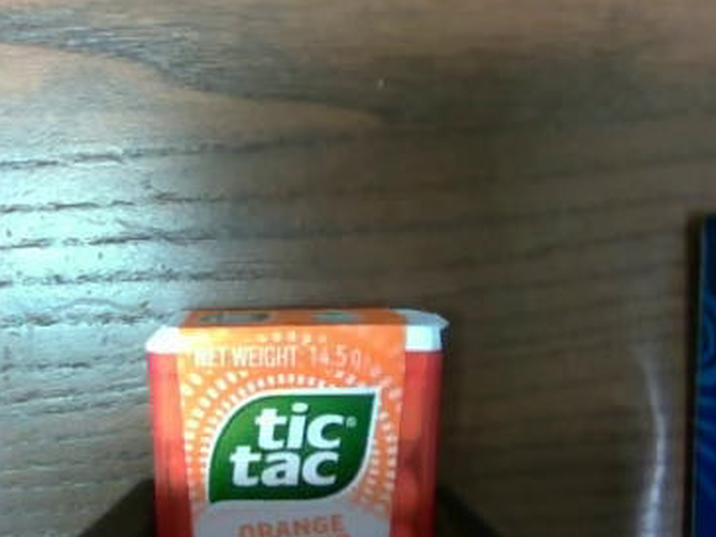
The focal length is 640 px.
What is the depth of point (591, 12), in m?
0.093
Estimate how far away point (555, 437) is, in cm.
10.0
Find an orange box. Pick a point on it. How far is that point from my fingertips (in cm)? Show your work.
Where the fingertips would meet: at (283, 525), depth ~ 9.6 cm
Orange box: at (292, 388), depth ~ 7.9 cm
Ahead = object depth - fingertip depth = 7.9 - 9.6 = -1.7 cm
Right of the fingertips ~ 0.1 cm
Down from the fingertips ~ -2.4 cm
Distance = sqrt(ahead**2 + right**2 + down**2) = sqrt((-1.7)**2 + 0.1**2 + (-2.4)**2) = 2.9 cm
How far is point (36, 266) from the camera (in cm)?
9.3
